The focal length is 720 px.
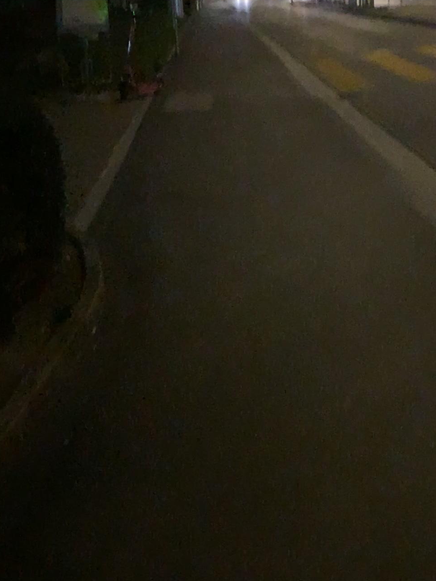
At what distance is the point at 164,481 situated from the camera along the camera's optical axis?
88.2 inches

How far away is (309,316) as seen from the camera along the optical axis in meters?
3.36

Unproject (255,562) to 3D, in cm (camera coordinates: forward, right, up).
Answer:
(193, 10, -73)

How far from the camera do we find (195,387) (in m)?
2.78

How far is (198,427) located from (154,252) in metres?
1.80

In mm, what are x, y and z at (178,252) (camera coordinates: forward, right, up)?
(4156, -232, 222)

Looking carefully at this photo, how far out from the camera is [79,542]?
6.53ft

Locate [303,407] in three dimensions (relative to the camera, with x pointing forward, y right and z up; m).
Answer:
(2.65, 0.31, -0.43)

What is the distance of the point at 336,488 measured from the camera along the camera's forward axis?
2212mm

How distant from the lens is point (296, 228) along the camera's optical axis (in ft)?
14.8

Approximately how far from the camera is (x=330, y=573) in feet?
6.22

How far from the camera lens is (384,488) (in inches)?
87.0

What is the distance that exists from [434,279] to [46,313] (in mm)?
1979

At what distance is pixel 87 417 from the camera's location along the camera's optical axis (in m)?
2.58
